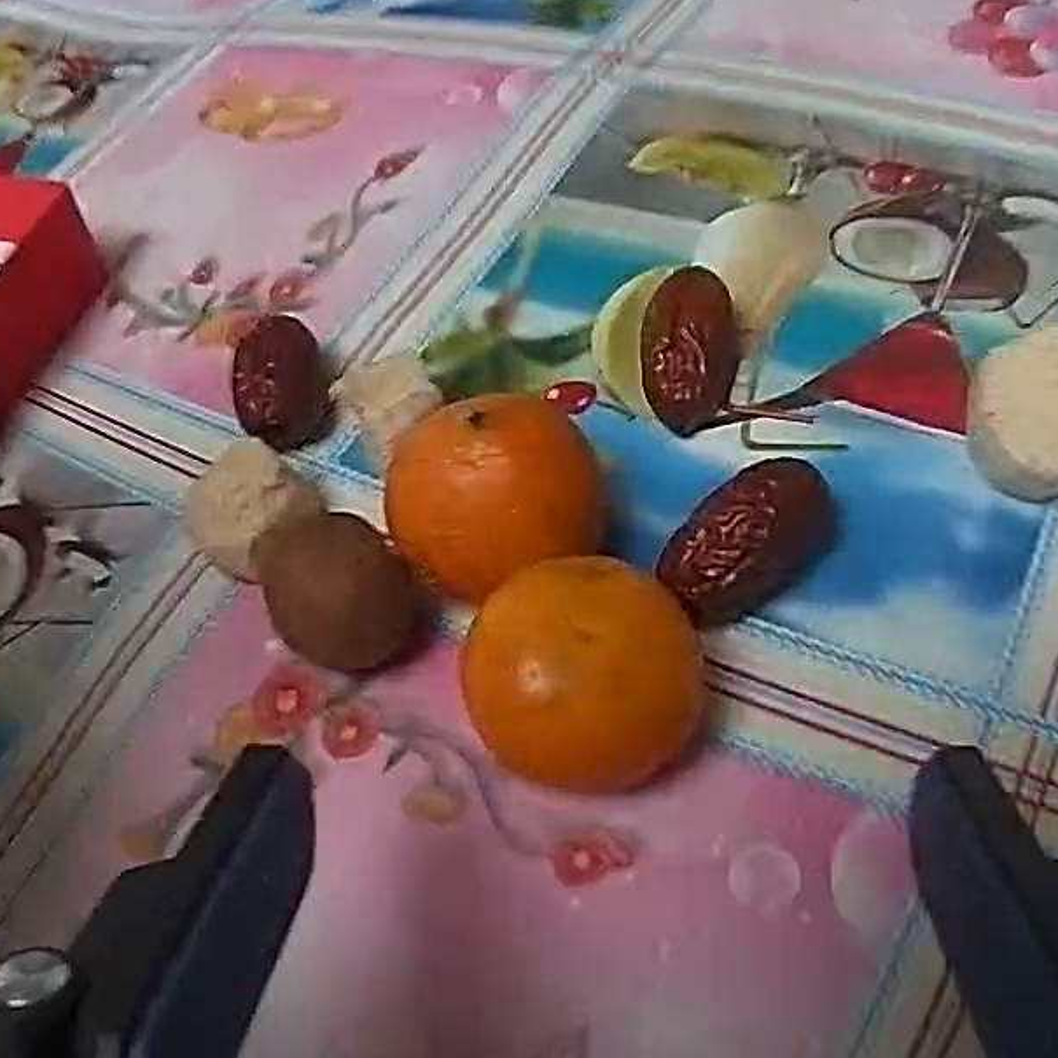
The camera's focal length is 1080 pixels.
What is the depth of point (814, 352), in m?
0.199
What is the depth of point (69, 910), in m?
0.149
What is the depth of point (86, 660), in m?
0.179
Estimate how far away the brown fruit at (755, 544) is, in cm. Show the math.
True size ≈ 1.8 cm
Endpoints: (710, 493), (788, 581)
Size in pixels = sqrt((788 - 710)^2 + (581 - 493)^2) = 118 px
Depth = focal length * true size / size in pixels = 1080 * 1.8 / 118 = 16.5 cm
